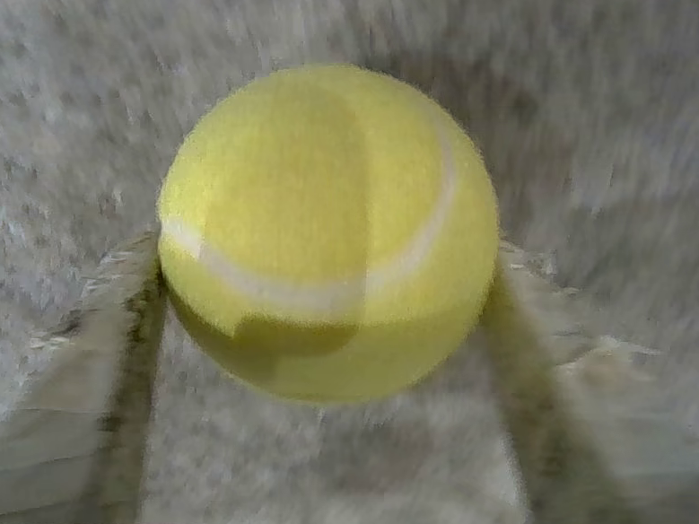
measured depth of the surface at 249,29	13.9 cm
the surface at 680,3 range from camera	13.4 cm
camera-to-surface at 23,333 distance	17.5 cm
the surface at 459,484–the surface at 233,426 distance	7.4 cm
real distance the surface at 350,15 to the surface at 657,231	9.1 cm
